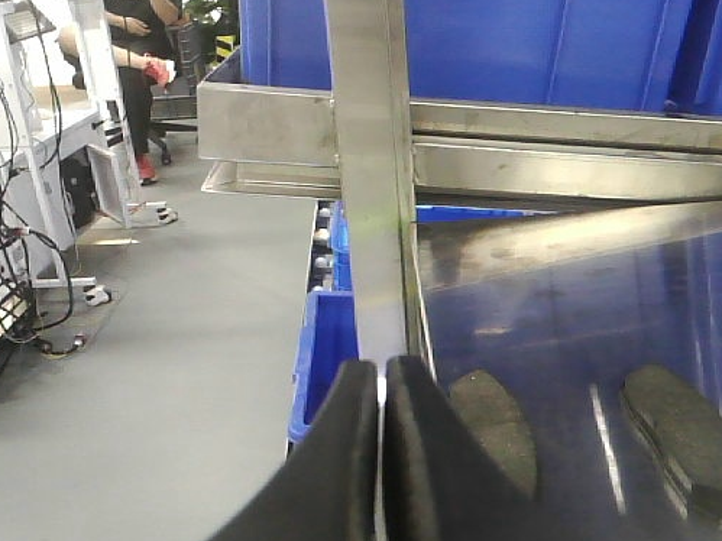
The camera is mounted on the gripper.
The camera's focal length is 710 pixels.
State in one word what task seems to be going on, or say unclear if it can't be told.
Unclear
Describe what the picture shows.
A metal rack with blue bins stands on a grey floor, with a seated person partly visible in the background and a dark, blurry object close to the camera.
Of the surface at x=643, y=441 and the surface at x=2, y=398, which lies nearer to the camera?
The surface at x=643, y=441
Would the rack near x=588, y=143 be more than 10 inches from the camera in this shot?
Yes
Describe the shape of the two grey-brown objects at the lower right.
Elongated with rounded ends
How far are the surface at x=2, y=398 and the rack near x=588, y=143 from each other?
63.6 inches
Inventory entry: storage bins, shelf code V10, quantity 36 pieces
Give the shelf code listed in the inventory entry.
V10
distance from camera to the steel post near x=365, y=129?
24.0 inches
